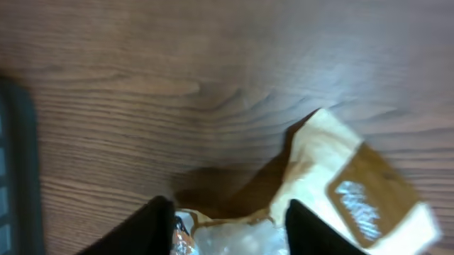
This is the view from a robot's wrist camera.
(1) Give me the fingertip distance to the pouch at pixel <355, 185>. Round it.
Solution: 12 centimetres
